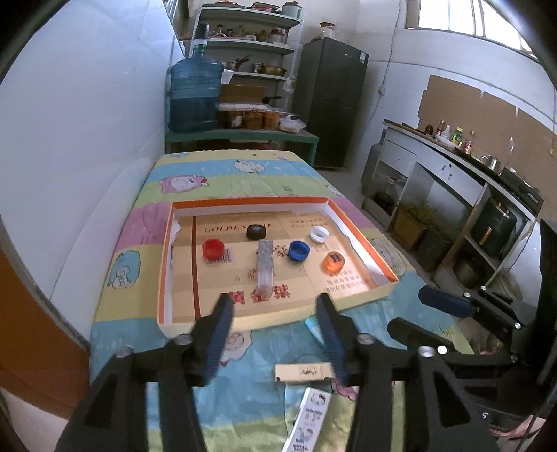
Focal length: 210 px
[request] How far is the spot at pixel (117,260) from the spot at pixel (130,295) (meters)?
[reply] 0.073
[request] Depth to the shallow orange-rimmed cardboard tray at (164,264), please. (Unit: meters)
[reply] 0.228
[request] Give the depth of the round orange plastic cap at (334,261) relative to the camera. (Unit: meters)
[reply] 0.296
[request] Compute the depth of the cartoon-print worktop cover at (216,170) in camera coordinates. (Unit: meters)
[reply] 0.535
